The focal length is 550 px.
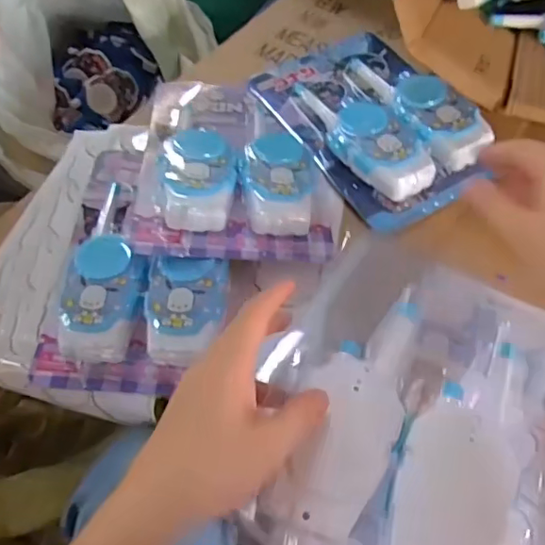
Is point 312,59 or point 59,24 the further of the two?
point 59,24

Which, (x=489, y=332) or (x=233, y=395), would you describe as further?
(x=489, y=332)

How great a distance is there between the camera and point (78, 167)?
1.793ft

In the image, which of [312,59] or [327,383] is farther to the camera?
[312,59]

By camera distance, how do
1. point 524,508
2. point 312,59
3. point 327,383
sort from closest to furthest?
point 327,383
point 524,508
point 312,59

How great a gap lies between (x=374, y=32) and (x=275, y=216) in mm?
323

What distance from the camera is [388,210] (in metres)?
0.490

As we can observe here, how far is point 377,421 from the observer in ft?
1.063

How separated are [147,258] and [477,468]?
288 mm

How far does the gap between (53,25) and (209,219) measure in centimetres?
61.4

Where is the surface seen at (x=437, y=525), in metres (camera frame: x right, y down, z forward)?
(0.088, 0.135, 0.293)

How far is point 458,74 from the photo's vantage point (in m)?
0.554

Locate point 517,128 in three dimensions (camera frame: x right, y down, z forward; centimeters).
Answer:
(24.9, -14.6, 55.7)

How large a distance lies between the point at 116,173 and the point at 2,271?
0.454ft

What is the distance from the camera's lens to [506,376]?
0.363 meters

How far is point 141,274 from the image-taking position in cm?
44.5

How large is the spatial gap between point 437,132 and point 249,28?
0.301m

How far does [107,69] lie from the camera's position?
2.764 ft

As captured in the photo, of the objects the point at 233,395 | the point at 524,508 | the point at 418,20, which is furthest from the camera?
the point at 418,20

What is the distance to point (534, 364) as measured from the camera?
0.410 metres

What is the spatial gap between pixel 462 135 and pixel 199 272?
27.2 cm

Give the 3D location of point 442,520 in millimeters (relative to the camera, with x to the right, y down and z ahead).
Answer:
(92, 133, 294)

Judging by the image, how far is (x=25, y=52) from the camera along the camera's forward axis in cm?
72.9
